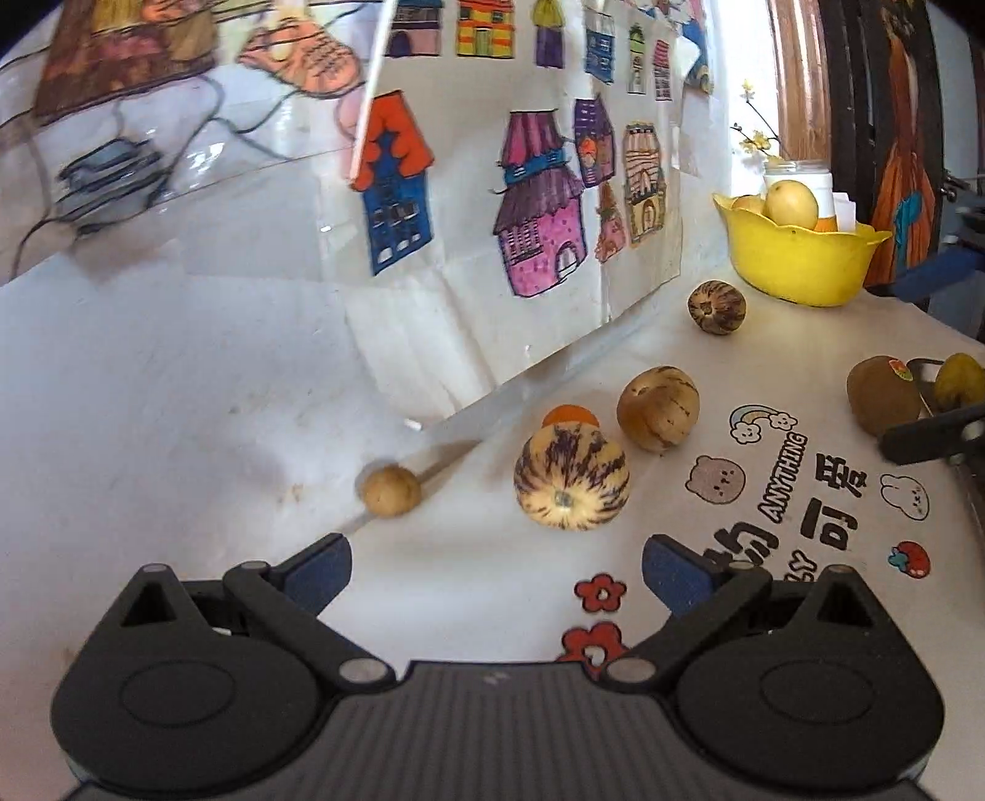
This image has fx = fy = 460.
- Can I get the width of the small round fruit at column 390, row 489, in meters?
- 0.029 meters
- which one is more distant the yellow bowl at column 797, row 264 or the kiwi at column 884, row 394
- the yellow bowl
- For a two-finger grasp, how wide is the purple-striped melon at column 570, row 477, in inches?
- 2.0 inches
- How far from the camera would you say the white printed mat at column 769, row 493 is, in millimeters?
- 215 millimeters
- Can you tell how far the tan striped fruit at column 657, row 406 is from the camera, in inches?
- 9.1 inches
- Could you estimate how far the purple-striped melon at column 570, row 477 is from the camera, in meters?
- 0.187 meters
